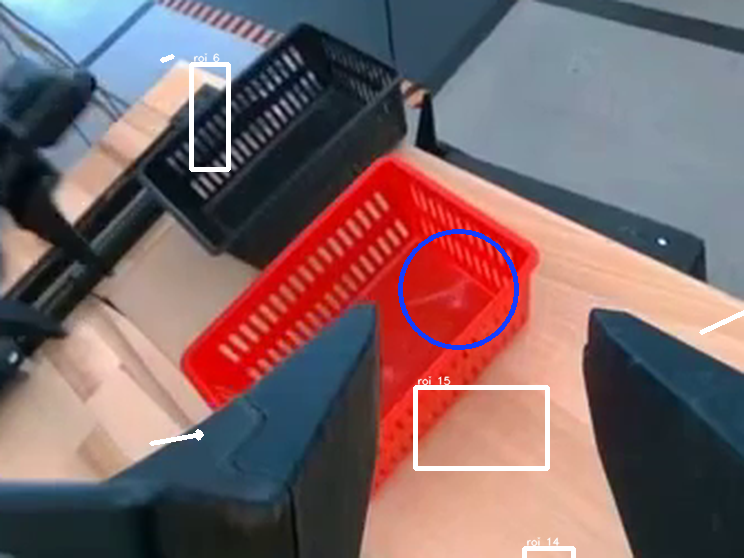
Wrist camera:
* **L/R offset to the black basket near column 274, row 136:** left 4.8 in
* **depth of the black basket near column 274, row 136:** 20.7 in
